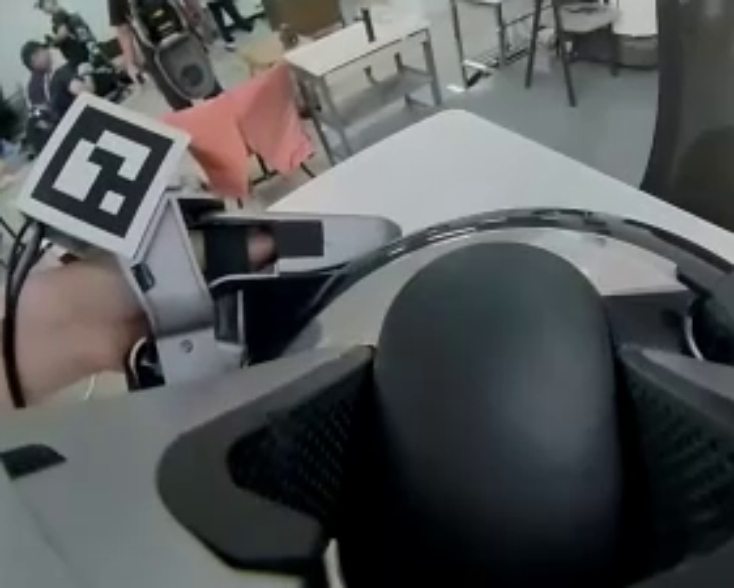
- Which one is farther, camera-wise: the spot at pixel 455,450 or the spot at pixel 521,48?
- The spot at pixel 521,48 is further away.
- Which one is farther, camera-wise: the spot at pixel 625,116 or the spot at pixel 513,105?
- The spot at pixel 513,105 is further away.
- Which one is farther, camera-wise: the spot at pixel 612,95 or the spot at pixel 468,205?
- The spot at pixel 612,95 is further away.
- How long would a straight line from the spot at pixel 596,419 to the spot at pixel 455,450 be? Give it in feet.
- Somewhere around 0.1 feet.
- Find the distance between the spot at pixel 596,419 and the camera. Give it in feet.
- 0.3 feet.
- The spot at pixel 612,95 and the spot at pixel 468,205: distance? Give it in feet.
- approx 6.2 feet
- If you measured straight from the spot at pixel 513,105 to the spot at pixel 521,48 with a ruler, what would you get? Give it in feet.
- About 2.6 feet apart.
